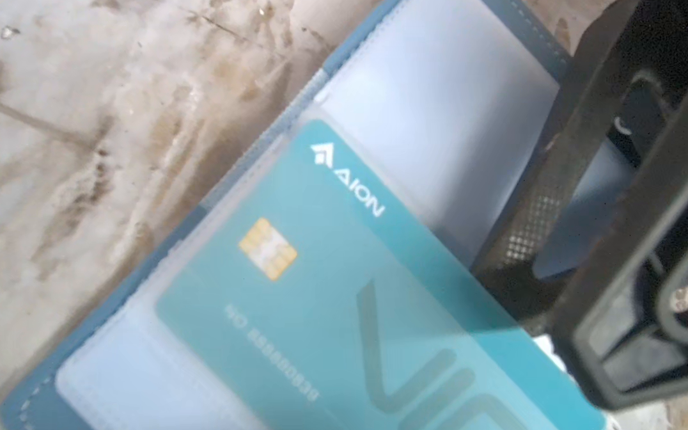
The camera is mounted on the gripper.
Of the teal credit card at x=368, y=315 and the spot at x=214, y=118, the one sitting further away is the spot at x=214, y=118.
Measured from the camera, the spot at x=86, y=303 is 10 cm away.
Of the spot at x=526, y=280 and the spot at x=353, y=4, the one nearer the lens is the spot at x=526, y=280.
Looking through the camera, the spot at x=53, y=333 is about 9 cm away.
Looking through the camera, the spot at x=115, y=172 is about 11 cm away.
